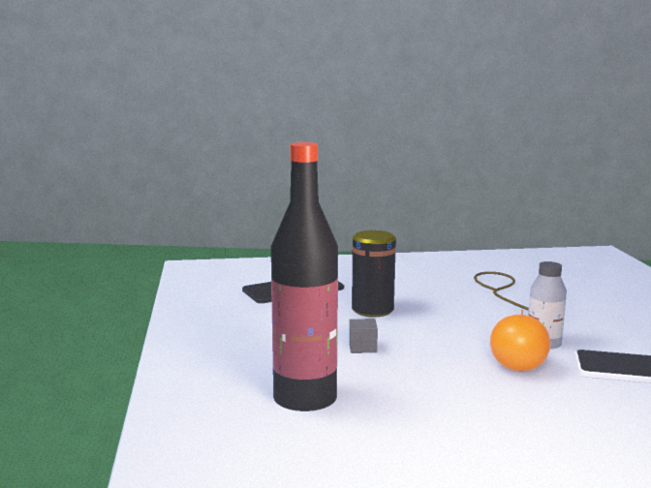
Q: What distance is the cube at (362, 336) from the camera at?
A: 1.017 m
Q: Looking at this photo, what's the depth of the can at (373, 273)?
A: 1.130 m
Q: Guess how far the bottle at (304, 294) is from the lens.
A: 0.829 m
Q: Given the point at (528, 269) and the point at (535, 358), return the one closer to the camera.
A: The point at (535, 358)
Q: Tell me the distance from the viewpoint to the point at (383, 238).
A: 1.128 m
